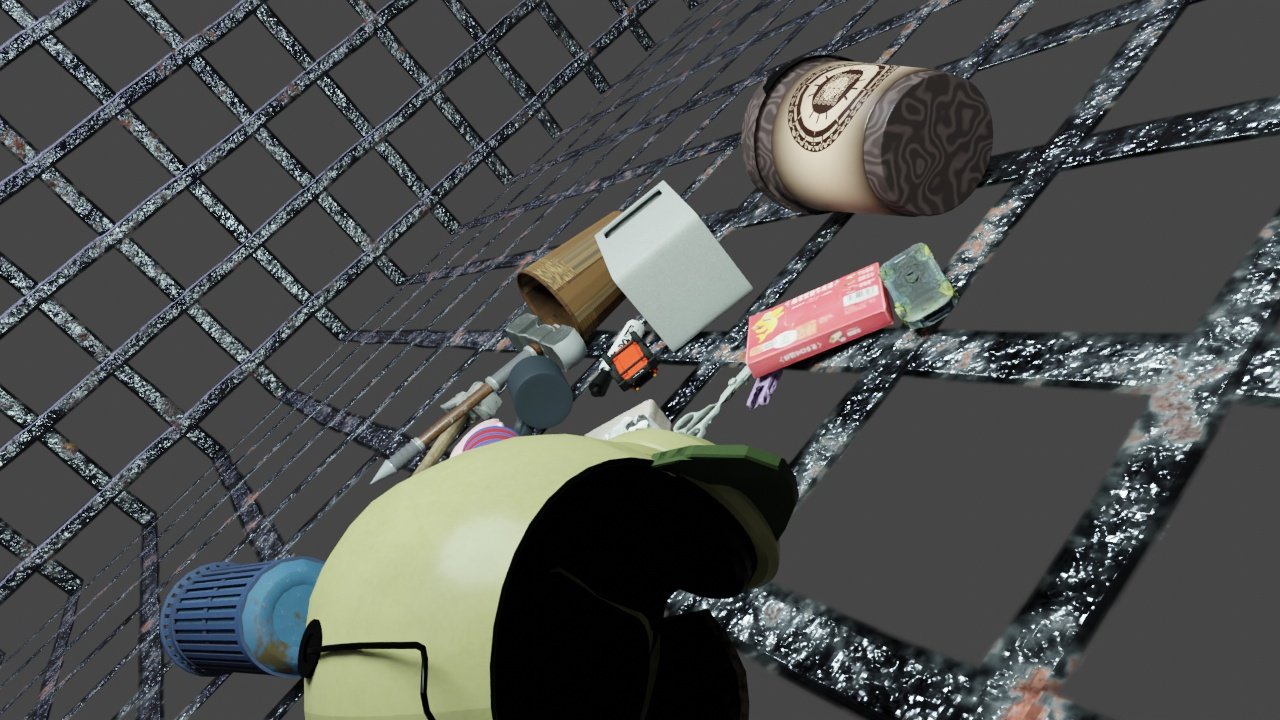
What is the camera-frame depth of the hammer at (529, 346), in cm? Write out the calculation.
Edge pixels: (372, 477), (585, 349)
Actual size across the view ≈ 32.8 cm
Size in the image = √((585 - 372)² + (477 - 349)²) = 249 px
Focal length ≈ 920 px
Distance = focal length × actual size / size in the image = 920 × 32.8 / 249 = 121.2 cm
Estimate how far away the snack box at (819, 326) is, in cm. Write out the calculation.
Edge pixels: (745, 349), (886, 292)
Actual size across the view ≈ 13.8 cm
Size in the image = √((886 - 745)² + (349 - 292)²) = 152 px
Distance = focal length × actual size / size in the image = 920 × 13.8 / 152 = 83.5 cm
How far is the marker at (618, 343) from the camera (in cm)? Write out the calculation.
Edge pixels: (641, 319), (590, 392)
Actual size across the view ≈ 10.8 cm
Size in the image = √((641 - 590)² + (392 - 319)²) = 89 px
Distance = focal length × actual size / size in the image = 920 × 10.8 / 89 = 111.6 cm
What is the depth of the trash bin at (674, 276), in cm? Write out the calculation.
Edge pixels: (625, 210), (714, 320)
Actual size across the view ≈ 17.2 cm
Size in the image = √((714 - 625)² + (320 - 210)²) = 141 px
Distance = focal length × actual size / size in the image = 920 × 17.2 / 141 = 112.2 cm
